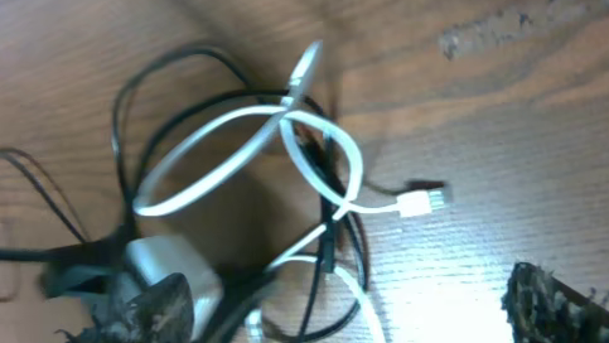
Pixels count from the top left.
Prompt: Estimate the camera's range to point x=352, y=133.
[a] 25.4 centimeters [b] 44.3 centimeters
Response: a

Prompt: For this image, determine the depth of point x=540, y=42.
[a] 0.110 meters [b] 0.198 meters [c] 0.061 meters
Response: b

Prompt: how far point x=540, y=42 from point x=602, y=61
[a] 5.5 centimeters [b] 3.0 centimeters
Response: b

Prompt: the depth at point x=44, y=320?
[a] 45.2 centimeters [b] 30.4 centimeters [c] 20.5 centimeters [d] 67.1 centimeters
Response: a

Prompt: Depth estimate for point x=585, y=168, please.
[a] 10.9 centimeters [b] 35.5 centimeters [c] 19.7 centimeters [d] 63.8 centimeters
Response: c

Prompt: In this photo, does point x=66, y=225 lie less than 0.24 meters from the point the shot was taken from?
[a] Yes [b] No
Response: b

